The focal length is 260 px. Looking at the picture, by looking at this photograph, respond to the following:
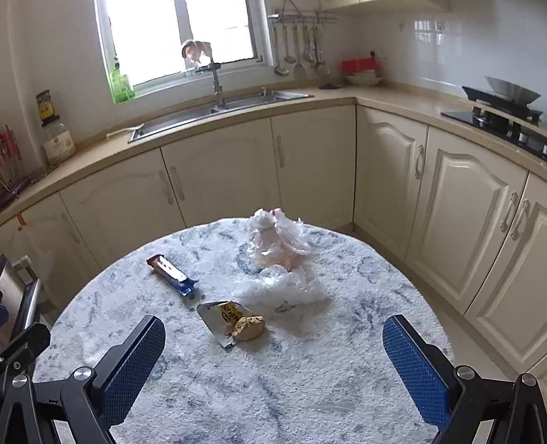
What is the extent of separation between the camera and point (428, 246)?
0.930 m

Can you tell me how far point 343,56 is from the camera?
1.394 m

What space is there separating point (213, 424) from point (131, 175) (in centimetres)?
84.0

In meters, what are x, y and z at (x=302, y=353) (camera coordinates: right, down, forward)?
(0.030, 0.132, 0.242)

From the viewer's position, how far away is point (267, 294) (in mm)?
283

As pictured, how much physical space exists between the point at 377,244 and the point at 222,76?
1.191m

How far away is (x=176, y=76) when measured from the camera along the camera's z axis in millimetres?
1206

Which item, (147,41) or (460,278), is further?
(147,41)

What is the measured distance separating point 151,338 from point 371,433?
20.4 cm

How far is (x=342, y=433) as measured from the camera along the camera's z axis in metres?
0.166

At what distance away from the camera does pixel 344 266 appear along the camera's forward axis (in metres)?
0.335

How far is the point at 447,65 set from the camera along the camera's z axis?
925mm

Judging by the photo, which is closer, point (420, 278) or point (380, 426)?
point (380, 426)

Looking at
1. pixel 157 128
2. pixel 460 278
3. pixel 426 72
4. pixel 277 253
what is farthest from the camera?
pixel 426 72

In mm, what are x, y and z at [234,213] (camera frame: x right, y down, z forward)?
(-158, -34, 1060)

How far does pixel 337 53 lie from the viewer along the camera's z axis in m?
1.372

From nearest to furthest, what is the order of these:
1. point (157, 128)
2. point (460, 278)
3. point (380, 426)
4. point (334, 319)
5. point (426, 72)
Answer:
point (380, 426)
point (334, 319)
point (460, 278)
point (157, 128)
point (426, 72)

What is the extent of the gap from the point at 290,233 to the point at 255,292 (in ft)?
0.283

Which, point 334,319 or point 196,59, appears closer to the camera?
point 334,319

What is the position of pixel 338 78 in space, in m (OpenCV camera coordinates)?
(0.411, -0.919, 1.463)

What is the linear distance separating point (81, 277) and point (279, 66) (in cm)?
146.6

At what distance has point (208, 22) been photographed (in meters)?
1.128

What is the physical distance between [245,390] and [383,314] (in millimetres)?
170
